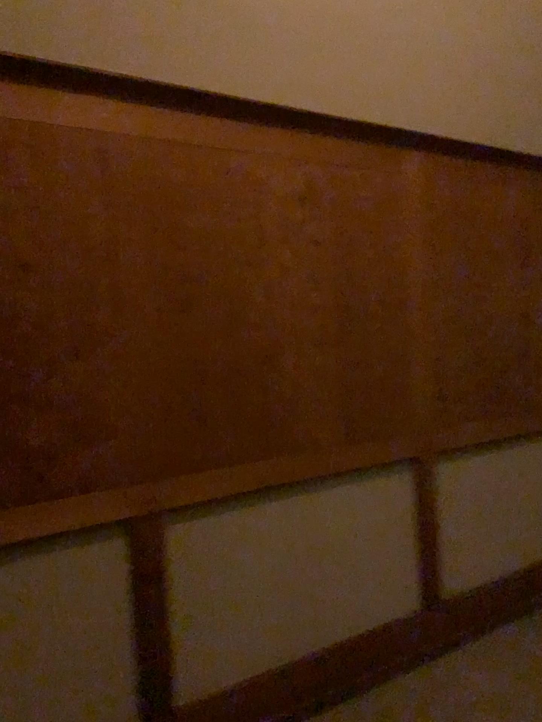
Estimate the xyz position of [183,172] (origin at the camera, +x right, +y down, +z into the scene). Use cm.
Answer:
(-29, -62, 204)

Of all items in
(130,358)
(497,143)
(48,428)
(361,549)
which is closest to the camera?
(48,428)

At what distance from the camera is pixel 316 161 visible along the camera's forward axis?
2.37 m

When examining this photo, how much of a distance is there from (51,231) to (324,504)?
1445mm

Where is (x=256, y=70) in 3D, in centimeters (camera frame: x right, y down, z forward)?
(-5, -106, 225)

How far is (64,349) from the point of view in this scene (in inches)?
70.9

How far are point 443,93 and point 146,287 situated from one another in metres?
1.83

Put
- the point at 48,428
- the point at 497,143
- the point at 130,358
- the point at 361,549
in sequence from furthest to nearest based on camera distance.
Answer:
1. the point at 497,143
2. the point at 361,549
3. the point at 130,358
4. the point at 48,428

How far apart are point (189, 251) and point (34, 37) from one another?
78 centimetres

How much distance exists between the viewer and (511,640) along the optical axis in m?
2.70

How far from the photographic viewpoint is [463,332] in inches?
113

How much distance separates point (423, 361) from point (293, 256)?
829mm

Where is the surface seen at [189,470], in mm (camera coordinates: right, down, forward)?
(-274, 401, 2043)

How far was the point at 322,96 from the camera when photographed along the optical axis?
243cm

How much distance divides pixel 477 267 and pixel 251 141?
136 centimetres

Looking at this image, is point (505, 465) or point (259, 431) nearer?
point (259, 431)

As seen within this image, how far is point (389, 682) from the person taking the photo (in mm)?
2406

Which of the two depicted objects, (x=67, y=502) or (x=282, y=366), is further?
(x=282, y=366)

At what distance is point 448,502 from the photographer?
9.35 feet

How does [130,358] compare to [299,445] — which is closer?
[130,358]

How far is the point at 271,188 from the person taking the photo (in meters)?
2.25

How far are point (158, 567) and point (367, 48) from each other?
2.25 meters

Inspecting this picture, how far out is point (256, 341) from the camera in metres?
2.20
